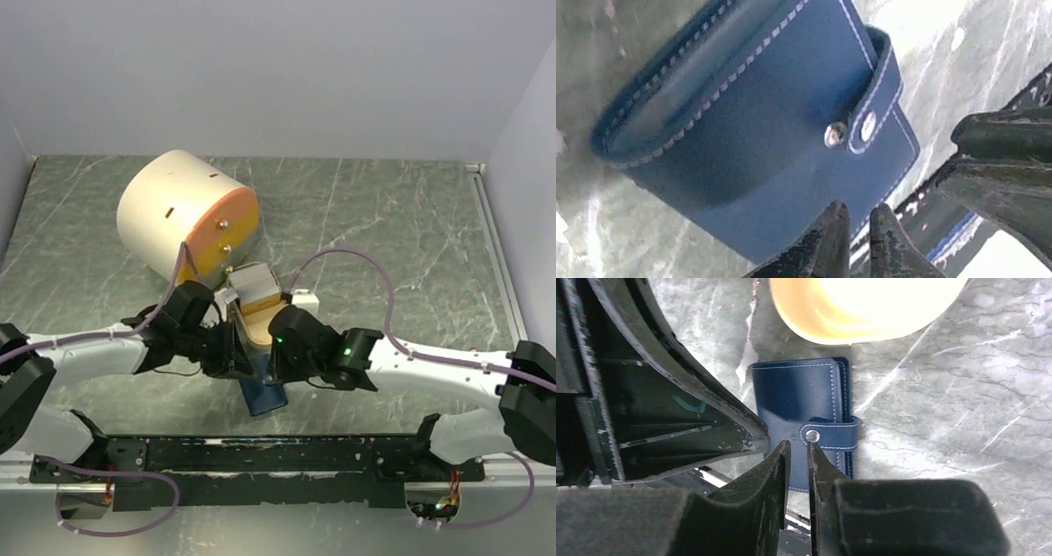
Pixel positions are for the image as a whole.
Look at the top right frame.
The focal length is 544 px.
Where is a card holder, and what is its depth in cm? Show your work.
Pixel: (754, 118)
Opposite edges: (687, 216), (868, 26)
Size in the image = sqrt((868 - 687)^2 + (216 - 26)^2) = 262 px
Actual size ≈ 7.7 cm
Distance from the camera = focal length * actual size / size in the image = 544 * 7.7 / 262 = 16.0 cm
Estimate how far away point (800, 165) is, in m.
0.171
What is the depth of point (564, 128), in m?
0.125
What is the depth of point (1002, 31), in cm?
27.6
